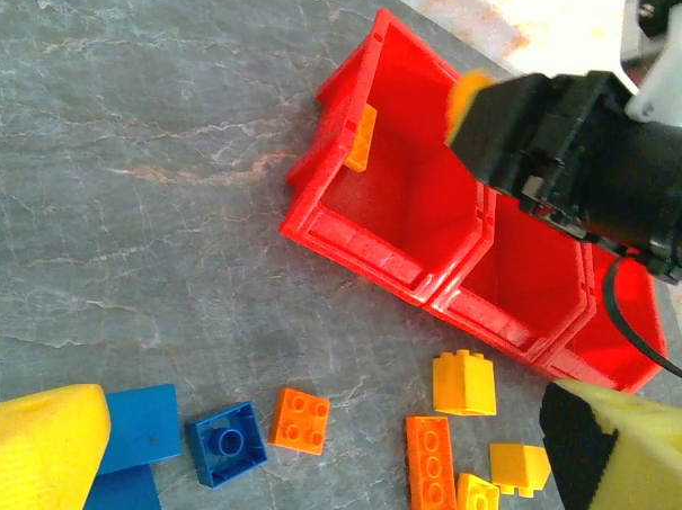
Seen in this image, does the orange square brick located at (x=301, y=420) lie left or right of the gripper?
(A) left (B) right
A
Tell me if the fingertips are on the left or right side of the blue brick located at (x=226, y=445) as seen in the image.
(A) right (B) left
A
Does moving the gripper forward 50 mm result in the fingertips passing the orange square brick located at (x=301, y=420)?
(A) Yes (B) No
B
